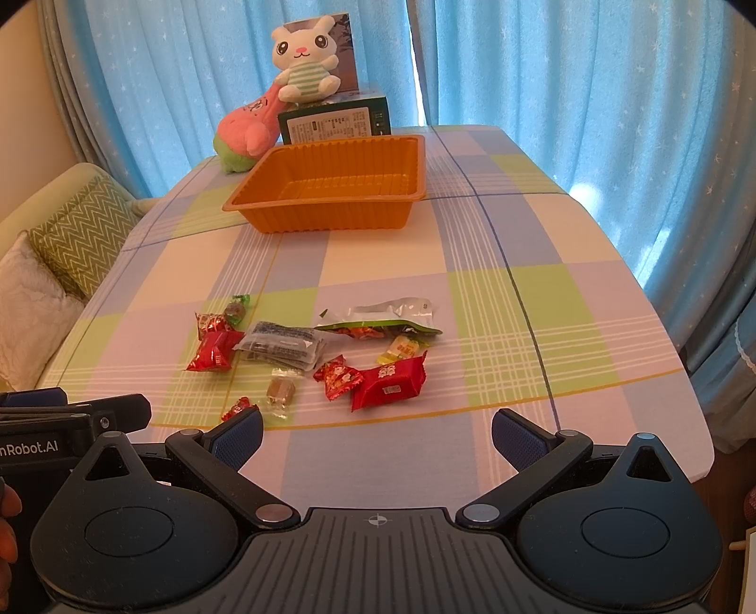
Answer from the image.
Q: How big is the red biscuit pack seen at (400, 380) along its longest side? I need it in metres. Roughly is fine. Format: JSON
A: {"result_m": 0.06}
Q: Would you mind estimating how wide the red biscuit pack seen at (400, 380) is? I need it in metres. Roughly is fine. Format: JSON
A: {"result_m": 0.03}
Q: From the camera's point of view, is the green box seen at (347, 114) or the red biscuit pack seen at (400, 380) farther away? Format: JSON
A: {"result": "green box"}
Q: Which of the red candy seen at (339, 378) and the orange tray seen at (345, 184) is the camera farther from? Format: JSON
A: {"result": "orange tray"}
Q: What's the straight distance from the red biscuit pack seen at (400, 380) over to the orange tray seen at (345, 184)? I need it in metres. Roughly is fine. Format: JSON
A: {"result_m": 0.42}
